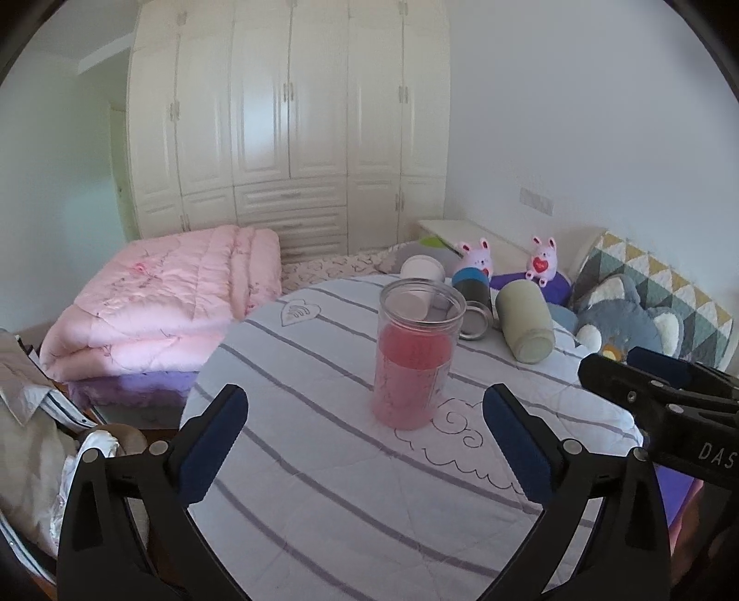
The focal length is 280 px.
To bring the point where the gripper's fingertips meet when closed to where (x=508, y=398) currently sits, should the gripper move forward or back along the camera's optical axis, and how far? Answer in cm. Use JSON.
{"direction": "back", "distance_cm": 3.9}

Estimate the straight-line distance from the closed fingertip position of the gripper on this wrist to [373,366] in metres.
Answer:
0.204

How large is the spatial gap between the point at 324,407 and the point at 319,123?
6.187ft

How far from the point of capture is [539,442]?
0.215ft

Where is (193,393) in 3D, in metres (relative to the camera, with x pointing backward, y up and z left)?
(-0.281, -0.104, 0.200)

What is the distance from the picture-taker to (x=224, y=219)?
175.1 centimetres

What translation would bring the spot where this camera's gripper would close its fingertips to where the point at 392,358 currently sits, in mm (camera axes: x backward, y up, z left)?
(-89, -7, -23)

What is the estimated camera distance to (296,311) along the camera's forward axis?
42.3cm

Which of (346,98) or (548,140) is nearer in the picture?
(548,140)

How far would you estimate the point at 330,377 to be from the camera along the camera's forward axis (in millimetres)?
315

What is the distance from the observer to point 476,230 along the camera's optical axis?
1.702 metres

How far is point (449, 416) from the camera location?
0.268 metres

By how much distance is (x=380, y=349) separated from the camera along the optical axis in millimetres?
228

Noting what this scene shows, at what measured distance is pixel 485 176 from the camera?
1.584 m

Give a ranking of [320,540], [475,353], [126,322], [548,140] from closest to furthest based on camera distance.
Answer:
[320,540] < [475,353] < [126,322] < [548,140]

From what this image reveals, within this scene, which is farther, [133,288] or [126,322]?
[133,288]

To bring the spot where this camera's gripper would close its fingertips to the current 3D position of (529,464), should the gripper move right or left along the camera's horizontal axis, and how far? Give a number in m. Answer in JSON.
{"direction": "right", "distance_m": 0.051}

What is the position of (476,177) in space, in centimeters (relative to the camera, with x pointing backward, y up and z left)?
(-166.6, 84.9, -75.3)

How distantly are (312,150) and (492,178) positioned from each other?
1.179 m

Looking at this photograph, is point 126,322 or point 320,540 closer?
point 320,540

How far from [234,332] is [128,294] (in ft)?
2.401

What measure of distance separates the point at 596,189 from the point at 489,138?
2.737 ft

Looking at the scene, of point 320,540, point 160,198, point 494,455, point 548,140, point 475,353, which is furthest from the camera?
point 160,198

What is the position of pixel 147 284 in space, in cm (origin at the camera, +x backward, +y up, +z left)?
(-81.5, 7.4, 78.7)

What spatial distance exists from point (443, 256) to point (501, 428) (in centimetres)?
132.7

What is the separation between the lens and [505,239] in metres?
1.518

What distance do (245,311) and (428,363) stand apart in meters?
0.768
